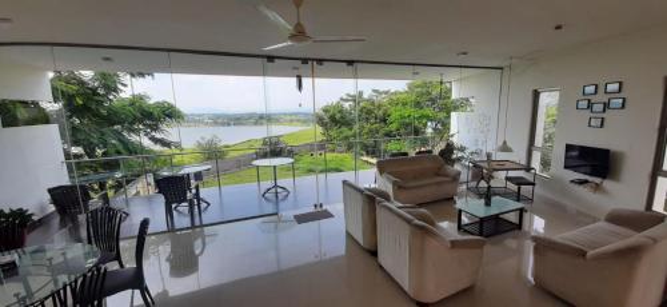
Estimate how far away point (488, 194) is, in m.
3.933
